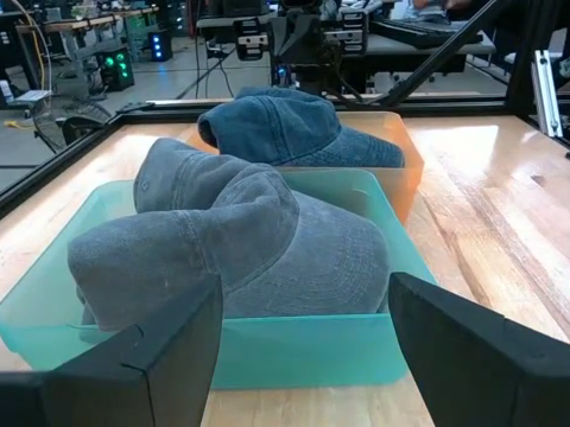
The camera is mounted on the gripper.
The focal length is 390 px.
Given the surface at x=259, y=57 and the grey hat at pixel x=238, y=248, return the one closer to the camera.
the grey hat at pixel x=238, y=248
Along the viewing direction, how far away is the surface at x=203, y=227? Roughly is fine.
19 centimetres
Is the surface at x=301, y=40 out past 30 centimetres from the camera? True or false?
true
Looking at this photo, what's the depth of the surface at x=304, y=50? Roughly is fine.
50 centimetres
